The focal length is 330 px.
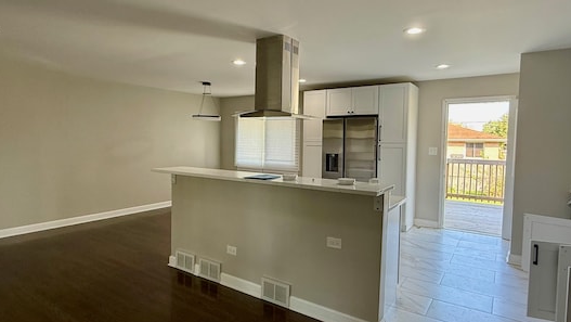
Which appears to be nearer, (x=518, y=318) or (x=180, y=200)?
(x=518, y=318)

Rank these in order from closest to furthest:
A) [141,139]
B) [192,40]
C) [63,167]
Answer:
[192,40]
[63,167]
[141,139]

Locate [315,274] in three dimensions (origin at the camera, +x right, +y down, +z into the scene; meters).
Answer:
(0.25, 0.97, 2.82)

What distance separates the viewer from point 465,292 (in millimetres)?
3274

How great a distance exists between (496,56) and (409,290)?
113 inches

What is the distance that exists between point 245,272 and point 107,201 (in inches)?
153

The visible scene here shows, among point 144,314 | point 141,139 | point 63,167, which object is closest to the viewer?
point 144,314

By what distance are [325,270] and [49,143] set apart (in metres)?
4.78

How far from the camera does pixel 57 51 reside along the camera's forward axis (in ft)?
12.5

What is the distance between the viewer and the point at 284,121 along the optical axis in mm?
7121

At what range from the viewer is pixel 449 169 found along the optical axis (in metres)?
7.57

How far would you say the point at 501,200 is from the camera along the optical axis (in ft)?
23.3

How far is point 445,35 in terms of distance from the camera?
3.17 m

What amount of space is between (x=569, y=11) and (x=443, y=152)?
303cm

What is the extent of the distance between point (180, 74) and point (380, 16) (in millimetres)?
3436

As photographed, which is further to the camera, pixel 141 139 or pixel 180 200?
pixel 141 139

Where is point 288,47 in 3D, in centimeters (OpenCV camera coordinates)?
(3, -111, 322)

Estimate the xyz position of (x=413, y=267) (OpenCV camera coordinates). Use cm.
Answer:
(147, 123, 387)

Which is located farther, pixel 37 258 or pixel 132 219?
pixel 132 219

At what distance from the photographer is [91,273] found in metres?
3.45

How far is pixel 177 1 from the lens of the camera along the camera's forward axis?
2404 millimetres

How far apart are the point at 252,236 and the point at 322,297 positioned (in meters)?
0.85

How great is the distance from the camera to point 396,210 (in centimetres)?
293
